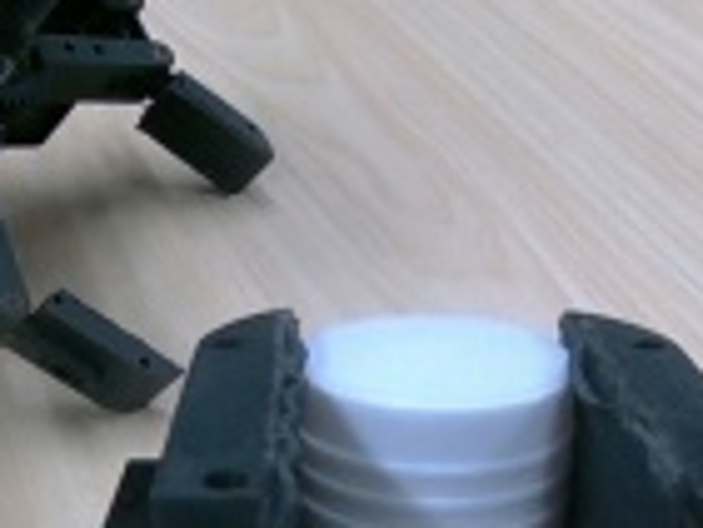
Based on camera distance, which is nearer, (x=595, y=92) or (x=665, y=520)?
(x=665, y=520)

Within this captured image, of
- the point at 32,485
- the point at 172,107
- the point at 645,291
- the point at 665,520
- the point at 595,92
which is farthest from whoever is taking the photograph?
the point at 595,92

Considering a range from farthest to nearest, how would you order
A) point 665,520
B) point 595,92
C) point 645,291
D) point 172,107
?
point 595,92, point 172,107, point 645,291, point 665,520

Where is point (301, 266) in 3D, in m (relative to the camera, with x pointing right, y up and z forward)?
(-0.015, -0.001, 0.332)

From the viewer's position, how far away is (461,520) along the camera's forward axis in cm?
8.8

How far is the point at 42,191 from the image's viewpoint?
0.38 m

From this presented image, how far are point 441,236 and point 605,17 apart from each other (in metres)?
0.14

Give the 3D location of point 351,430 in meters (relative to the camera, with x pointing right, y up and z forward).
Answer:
(0.000, -0.014, 0.089)

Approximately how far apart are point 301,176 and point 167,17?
13.4 cm

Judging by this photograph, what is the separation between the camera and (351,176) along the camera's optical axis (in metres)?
0.36

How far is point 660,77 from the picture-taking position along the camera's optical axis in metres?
0.38

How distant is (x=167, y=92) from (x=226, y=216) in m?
0.04

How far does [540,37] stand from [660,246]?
0.411 feet

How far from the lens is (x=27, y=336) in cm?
27.0

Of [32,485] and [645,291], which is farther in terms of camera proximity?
[645,291]

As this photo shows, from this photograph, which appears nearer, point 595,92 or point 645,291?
point 645,291

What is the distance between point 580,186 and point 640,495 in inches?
10.74

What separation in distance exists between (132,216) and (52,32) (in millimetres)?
65

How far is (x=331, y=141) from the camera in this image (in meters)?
0.38

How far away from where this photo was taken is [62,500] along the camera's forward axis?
27.4cm

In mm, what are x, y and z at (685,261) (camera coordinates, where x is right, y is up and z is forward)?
(95, 0, 313)

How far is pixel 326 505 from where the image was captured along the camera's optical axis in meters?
0.09

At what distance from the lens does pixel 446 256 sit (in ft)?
1.07
